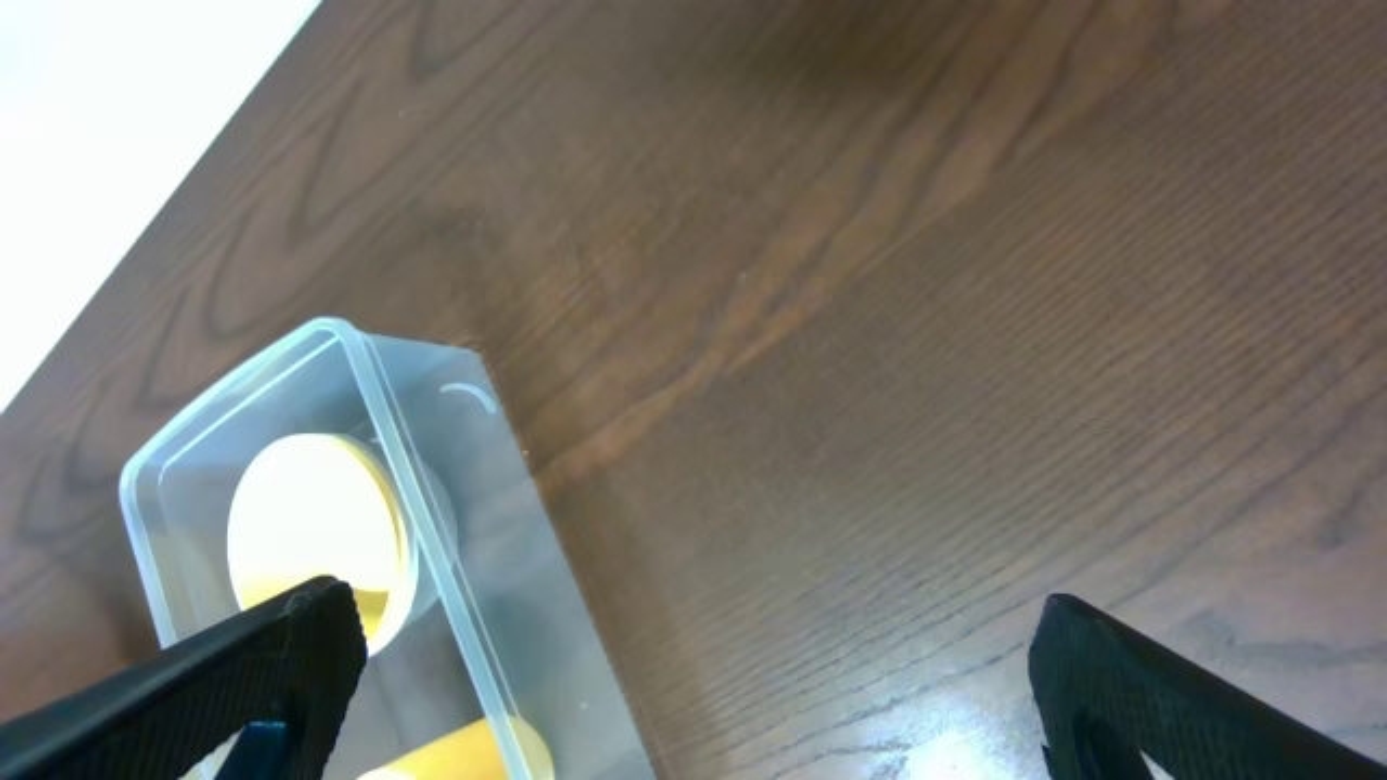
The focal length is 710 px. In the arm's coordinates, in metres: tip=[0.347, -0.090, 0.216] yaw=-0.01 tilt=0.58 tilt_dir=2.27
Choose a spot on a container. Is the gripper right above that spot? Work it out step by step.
Container: at (499, 683)
Going straight down, the gripper lands at: (898, 469)
Offset right in the picture ≈ -0.141 m
Offset up in the picture ≈ -0.083 m
Picture right, in the arm's axes = (cos(yaw), sin(yaw)) = (cos(-0.01), sin(-0.01)) = (1.000, -0.010)
Picture up, in the arm's axes = (-sin(yaw), cos(yaw)) = (0.010, 1.000)
Move = offset right * picture right + offset up * picture up = -0.141 * (1.000, -0.010) + (-0.083) * (0.010, 1.000) = (-0.142, -0.082) m
Target = tip + move = (0.347, -0.090) + (-0.142, -0.082) = (0.205, -0.172) m
Distance to move = sqrt((-0.142)^2 + (-0.082)^2) = 0.164 m
Lined up (within 0.02 m)? 0.164 >= 0.02, so no
